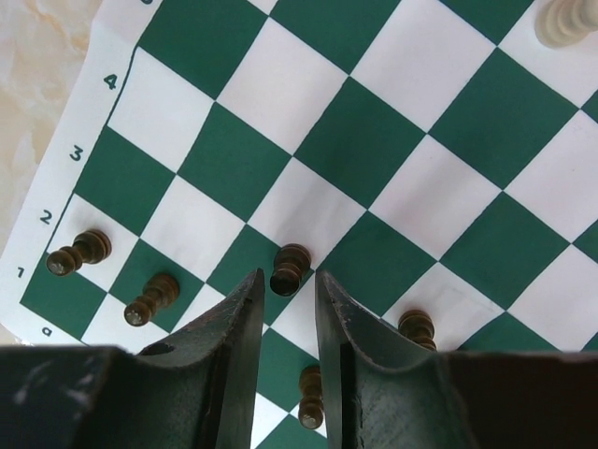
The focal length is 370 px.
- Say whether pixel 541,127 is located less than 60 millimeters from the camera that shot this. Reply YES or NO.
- NO
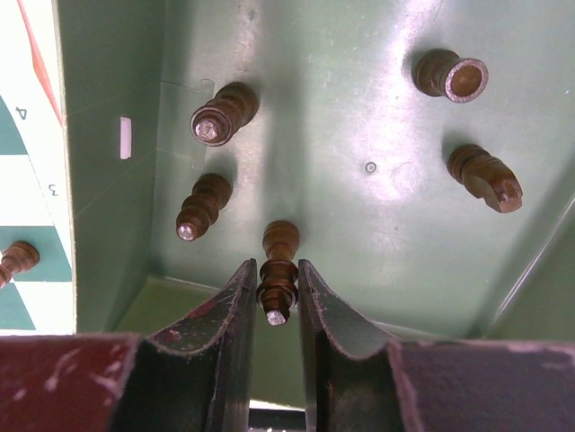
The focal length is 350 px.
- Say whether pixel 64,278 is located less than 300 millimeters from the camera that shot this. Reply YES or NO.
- YES
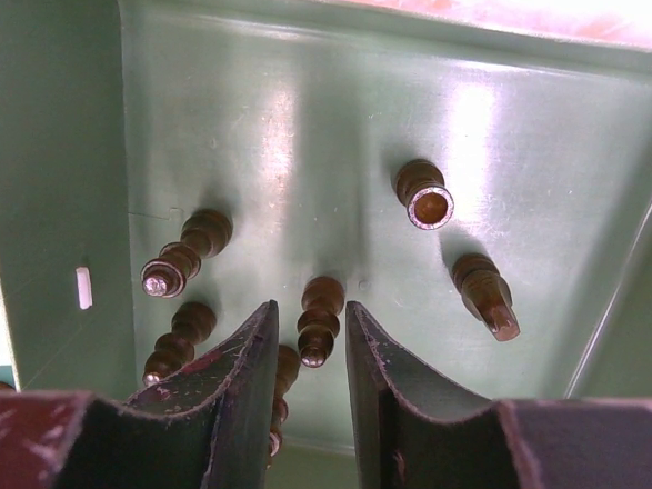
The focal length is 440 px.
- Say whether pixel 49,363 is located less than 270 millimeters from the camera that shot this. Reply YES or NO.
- YES
